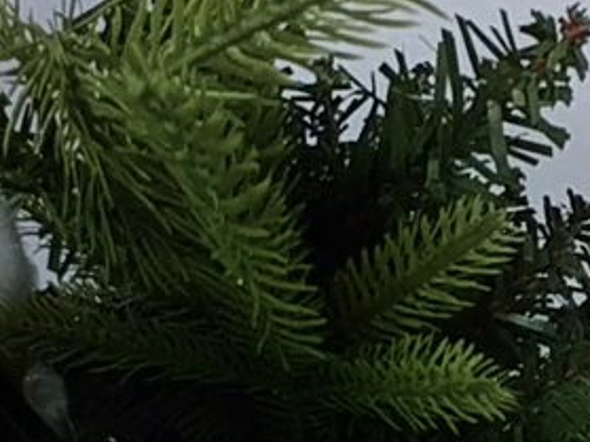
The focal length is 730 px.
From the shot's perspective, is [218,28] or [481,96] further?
[481,96]

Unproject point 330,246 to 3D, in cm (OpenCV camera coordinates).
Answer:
(0.7, 0.5, 13.7)

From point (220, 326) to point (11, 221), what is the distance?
46 millimetres

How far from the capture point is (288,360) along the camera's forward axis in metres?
0.135

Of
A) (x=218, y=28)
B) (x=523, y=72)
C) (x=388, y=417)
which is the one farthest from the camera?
(x=388, y=417)

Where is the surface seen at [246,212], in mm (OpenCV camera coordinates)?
(-7, -1, 108)

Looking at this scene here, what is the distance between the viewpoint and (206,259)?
0.392ft

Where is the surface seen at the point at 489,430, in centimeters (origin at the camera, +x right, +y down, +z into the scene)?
(4.4, 4.7, 15.6)

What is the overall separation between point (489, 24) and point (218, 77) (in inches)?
19.48

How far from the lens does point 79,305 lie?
0.439 feet

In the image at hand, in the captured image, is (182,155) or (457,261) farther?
(457,261)

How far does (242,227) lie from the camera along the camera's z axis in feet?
0.357

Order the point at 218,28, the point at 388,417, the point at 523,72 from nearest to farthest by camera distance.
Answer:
the point at 218,28 < the point at 523,72 < the point at 388,417

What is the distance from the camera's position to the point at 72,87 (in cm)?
10.9

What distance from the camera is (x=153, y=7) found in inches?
3.99

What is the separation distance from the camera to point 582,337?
160mm

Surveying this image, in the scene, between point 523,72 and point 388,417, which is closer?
point 523,72

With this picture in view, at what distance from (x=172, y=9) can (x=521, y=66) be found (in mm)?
58

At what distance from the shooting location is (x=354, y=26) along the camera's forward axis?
0.087 m

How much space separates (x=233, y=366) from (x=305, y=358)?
1.5 cm

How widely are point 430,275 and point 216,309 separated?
38 mm

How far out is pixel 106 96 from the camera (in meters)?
0.104
